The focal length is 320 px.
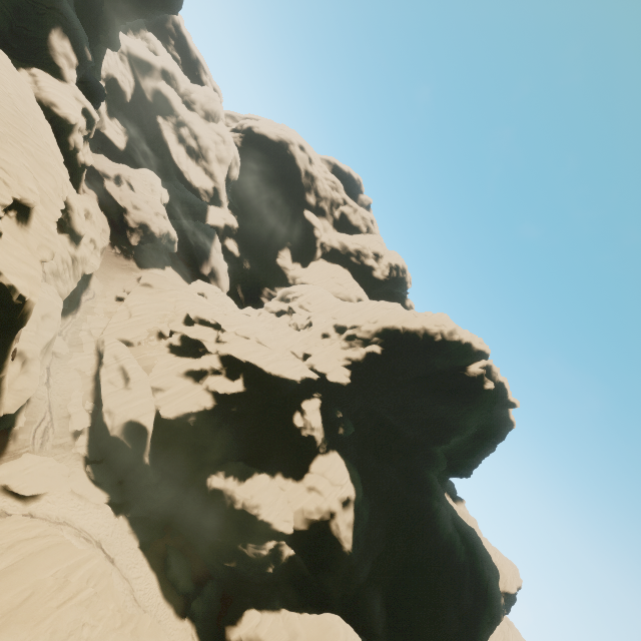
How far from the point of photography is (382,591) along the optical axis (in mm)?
39062

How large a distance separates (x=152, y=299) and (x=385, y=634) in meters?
49.4

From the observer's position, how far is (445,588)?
4106 cm

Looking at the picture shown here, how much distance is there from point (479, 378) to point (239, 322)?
32.5 meters

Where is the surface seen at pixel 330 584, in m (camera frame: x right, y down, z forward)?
(1.01, 28.05, 34.06)

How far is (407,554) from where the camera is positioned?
4334cm

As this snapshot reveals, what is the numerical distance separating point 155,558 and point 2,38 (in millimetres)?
51536

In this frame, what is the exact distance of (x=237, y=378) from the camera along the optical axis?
3494 centimetres

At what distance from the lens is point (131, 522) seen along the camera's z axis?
2970cm

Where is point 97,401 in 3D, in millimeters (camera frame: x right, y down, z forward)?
(-22185, 8026, 31906)

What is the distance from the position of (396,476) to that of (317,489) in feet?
52.1

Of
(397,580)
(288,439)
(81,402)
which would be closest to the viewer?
(81,402)

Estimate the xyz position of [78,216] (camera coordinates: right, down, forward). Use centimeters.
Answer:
(-2526, -1083, 3347)

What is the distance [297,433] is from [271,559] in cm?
1172

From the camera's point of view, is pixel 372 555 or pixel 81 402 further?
pixel 372 555

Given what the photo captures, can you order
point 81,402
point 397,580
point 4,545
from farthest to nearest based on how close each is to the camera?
point 397,580 > point 81,402 > point 4,545

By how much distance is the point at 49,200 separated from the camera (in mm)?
23984

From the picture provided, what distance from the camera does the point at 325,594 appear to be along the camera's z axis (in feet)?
114

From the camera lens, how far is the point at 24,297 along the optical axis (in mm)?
19891

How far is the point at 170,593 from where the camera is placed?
2861 cm

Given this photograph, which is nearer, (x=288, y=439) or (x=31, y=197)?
(x=31, y=197)

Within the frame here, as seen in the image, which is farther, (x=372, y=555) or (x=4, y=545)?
(x=372, y=555)

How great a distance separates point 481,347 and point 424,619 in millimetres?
33876
